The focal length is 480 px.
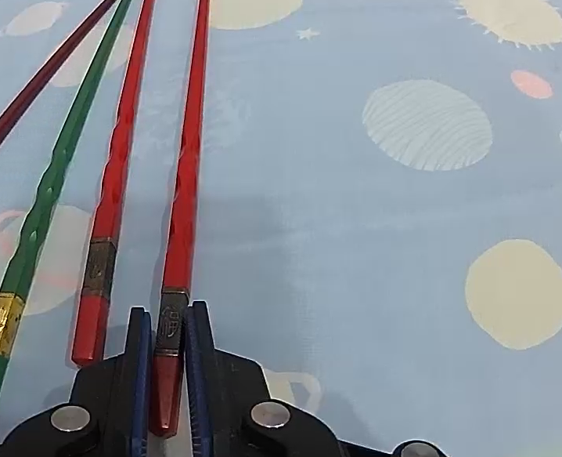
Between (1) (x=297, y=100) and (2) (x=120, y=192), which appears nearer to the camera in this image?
(2) (x=120, y=192)

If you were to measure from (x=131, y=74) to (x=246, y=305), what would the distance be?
0.374 ft

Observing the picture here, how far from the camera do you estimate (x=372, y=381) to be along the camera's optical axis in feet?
0.392

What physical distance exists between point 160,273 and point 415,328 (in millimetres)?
74

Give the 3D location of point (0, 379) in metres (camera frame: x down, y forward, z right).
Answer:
(0.045, 0.117, -0.078)

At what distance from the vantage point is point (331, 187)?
15.6 cm

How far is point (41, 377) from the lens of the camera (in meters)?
0.119

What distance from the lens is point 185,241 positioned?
5.56 inches

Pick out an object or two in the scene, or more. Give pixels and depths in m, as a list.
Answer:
- bright red chopstick [192, 132]: 0.168 m

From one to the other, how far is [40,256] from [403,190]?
0.390 ft

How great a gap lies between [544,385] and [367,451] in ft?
0.224

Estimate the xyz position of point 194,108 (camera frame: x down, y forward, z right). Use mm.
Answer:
(-45, 176, -32)

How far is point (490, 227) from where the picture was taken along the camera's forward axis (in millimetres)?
144

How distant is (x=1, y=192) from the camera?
0.158m

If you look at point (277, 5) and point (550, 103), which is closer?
point (550, 103)

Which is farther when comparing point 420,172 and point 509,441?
point 420,172

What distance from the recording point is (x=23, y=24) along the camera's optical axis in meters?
0.229

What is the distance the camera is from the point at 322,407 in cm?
11.6
